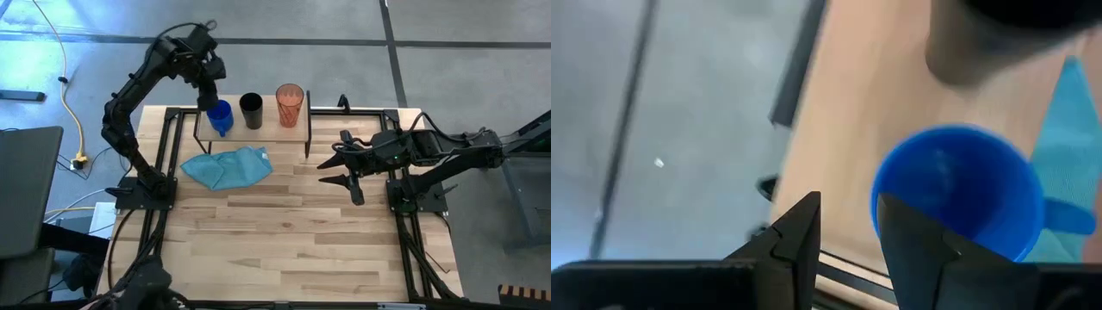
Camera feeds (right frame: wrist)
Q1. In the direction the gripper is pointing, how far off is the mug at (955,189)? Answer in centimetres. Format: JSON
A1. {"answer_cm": 11}

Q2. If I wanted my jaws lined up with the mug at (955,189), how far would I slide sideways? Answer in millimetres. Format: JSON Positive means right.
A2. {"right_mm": 95}

